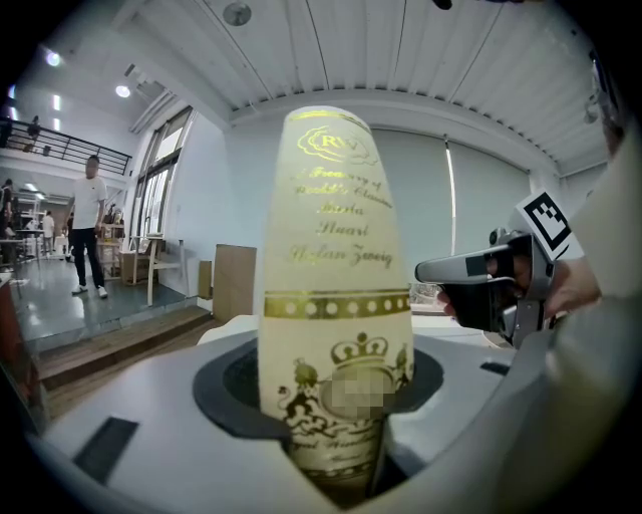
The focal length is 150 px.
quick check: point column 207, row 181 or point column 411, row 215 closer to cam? point column 411, row 215
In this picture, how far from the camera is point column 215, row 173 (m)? around 1.67 m
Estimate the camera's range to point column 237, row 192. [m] around 1.61 m
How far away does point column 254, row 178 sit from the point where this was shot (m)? around 1.56 m
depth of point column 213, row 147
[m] around 1.68 m
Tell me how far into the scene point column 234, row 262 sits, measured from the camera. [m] around 1.60 m
